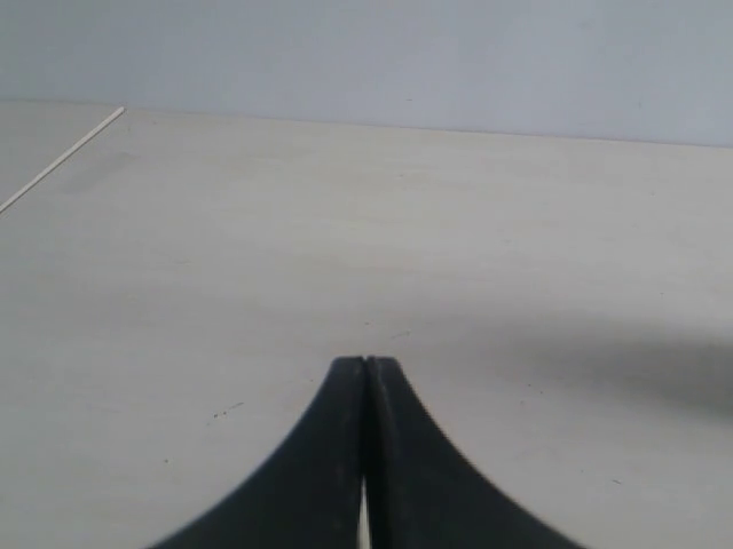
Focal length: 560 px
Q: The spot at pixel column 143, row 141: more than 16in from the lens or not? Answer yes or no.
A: Yes.
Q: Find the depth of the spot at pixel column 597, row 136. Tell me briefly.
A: About 25.8in.
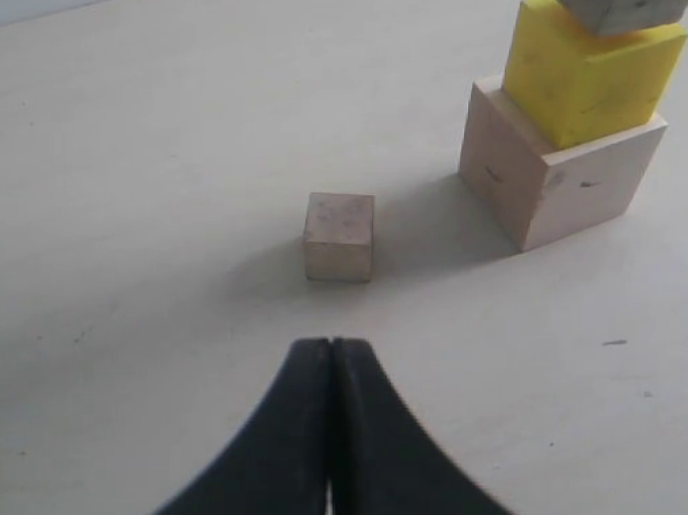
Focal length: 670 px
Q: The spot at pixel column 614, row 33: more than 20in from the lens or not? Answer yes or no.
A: No.
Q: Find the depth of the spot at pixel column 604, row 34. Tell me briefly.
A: About 12.5in.
